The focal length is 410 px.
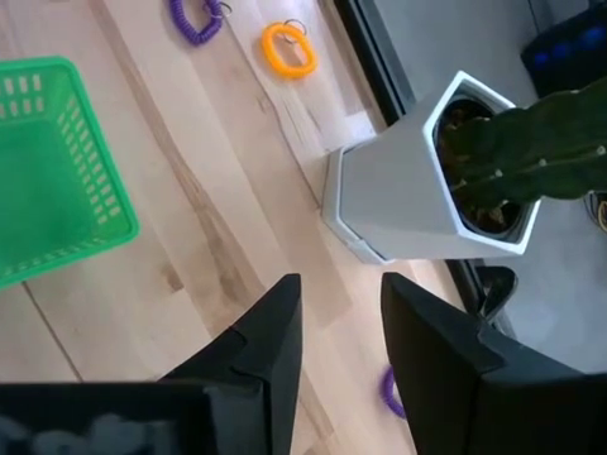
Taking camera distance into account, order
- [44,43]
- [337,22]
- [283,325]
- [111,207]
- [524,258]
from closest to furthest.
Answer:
[283,325] → [111,207] → [44,43] → [337,22] → [524,258]

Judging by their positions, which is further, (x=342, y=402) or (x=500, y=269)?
(x=500, y=269)

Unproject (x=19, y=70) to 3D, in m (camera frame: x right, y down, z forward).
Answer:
(-0.155, -0.086, 0.225)

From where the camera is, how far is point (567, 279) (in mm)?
2338

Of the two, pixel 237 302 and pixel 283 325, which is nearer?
pixel 283 325

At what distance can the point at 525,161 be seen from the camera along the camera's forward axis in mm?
258

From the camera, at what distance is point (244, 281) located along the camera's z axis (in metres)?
0.338

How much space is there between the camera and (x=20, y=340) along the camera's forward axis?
0.836 feet

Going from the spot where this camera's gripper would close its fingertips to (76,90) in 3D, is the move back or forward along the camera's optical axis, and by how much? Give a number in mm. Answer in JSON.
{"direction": "forward", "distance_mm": 129}

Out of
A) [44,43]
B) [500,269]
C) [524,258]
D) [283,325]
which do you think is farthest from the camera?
[524,258]

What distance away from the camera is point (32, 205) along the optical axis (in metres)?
0.266

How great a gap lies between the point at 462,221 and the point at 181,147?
220mm

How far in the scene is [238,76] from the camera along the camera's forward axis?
0.361 m

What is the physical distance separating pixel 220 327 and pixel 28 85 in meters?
0.205

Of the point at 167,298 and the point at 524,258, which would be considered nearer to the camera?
the point at 167,298

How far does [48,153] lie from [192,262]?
0.122 m

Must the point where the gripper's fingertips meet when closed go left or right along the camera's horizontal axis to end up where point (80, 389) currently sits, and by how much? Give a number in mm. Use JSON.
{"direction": "left", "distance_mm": 31}

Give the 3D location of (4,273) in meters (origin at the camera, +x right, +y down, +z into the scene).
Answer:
(-0.175, 0.027, 0.242)

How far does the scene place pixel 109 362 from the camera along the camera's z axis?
27.9cm

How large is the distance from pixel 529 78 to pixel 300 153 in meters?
2.582

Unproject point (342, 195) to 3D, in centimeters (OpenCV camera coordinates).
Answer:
(3.5, -2.9, 37.2)

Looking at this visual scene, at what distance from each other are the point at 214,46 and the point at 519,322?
2146mm

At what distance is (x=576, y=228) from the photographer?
2474 millimetres

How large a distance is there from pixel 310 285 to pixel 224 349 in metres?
0.308

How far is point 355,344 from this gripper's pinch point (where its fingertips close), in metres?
0.297

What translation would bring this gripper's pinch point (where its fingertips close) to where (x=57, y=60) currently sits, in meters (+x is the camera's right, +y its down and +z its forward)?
(-0.152, -0.113, 0.124)

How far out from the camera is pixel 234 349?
6.6cm
